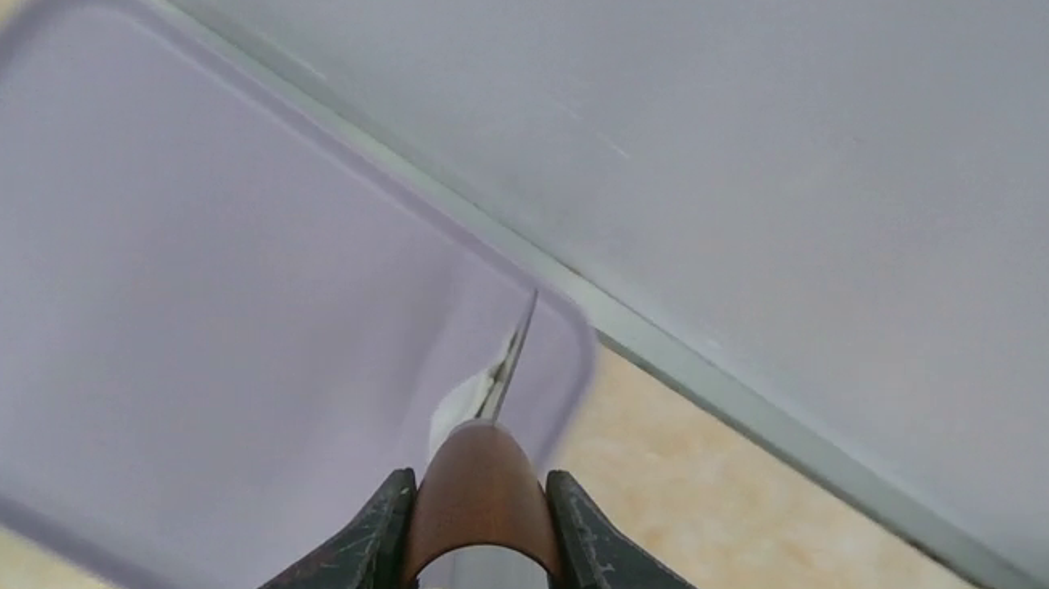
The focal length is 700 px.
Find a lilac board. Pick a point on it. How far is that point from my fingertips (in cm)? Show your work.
Where the fingertips would meet: at (487, 482), depth ≈ 14.9 cm
Lilac board: at (161, 317), depth ≈ 30.6 cm
Forward = object depth − fingertip depth = 30.6 − 14.9 = 15.7 cm
Right of the fingertips ≈ -14.8 cm
Down from the fingertips ≈ -5.1 cm
Straight-line distance = √(forward² + right² + down²) = √(15.7² + (-14.8)² + (-5.1)²) = 22.2 cm
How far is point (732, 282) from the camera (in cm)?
34.1
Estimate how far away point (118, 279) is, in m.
0.30
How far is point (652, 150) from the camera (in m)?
0.29
